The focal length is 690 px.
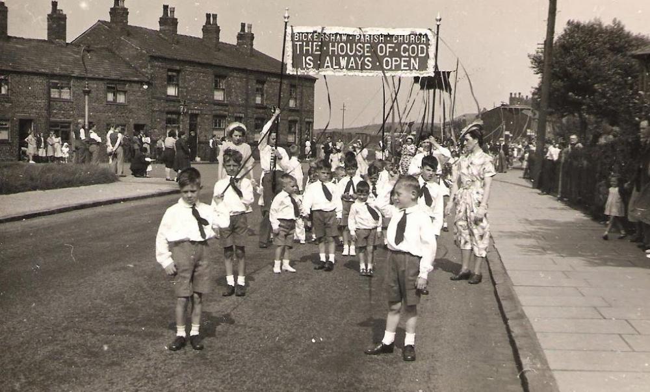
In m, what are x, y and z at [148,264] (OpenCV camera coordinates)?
(-2.32, 0.90, 9.12)

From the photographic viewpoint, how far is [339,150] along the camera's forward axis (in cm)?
1942

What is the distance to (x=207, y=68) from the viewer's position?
47969 millimetres

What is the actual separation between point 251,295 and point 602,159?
9213 mm

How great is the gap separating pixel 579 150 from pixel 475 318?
12305 millimetres

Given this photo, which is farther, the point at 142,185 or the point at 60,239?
the point at 142,185

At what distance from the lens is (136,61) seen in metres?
44.2

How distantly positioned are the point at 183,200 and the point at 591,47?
35.0 meters

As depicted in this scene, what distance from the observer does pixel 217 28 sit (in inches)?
2024

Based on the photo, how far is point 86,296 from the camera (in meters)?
7.18

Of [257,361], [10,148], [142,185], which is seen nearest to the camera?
[257,361]

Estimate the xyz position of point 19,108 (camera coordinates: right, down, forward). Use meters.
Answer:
(-16.75, -4.83, 38.03)

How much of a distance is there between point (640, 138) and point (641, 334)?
514 centimetres

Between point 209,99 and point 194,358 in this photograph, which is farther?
point 209,99

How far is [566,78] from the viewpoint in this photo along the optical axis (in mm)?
37594

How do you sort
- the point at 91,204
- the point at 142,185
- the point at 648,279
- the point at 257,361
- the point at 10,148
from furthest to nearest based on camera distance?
the point at 10,148 > the point at 142,185 > the point at 91,204 > the point at 648,279 > the point at 257,361

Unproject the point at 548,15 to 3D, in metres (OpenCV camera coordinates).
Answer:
(7.81, -6.29, 24.16)

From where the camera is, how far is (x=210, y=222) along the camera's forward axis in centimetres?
583

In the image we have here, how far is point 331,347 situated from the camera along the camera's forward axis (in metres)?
5.71

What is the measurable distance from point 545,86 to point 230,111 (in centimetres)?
2964

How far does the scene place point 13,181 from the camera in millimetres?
17812

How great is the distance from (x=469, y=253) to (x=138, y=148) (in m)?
19.4

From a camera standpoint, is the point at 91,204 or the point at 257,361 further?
the point at 91,204
